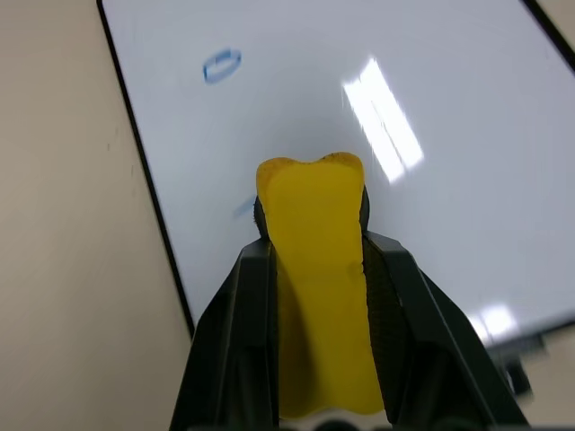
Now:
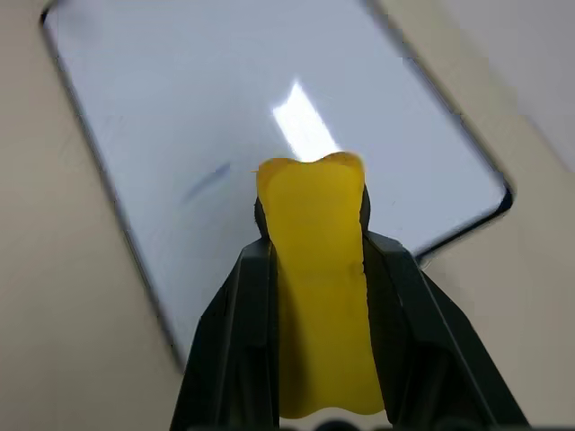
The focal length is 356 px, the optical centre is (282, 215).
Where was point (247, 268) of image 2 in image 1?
on the gripper
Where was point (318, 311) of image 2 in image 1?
moved
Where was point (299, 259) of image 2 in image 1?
moved
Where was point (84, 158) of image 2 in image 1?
[131, 155]
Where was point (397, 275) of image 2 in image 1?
on the gripper
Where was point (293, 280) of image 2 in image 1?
moved
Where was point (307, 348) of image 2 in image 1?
moved
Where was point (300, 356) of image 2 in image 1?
moved
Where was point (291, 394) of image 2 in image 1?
on the gripper
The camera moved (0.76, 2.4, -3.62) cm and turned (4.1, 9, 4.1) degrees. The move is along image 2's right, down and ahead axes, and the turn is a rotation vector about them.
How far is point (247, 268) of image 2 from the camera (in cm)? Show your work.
In image 1: it moves with the camera, so can't triangulate
Depth ≈ 7.8 cm
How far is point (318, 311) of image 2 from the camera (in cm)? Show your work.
In image 1: it moved, so can't triangulate
Depth ≈ 8.4 cm
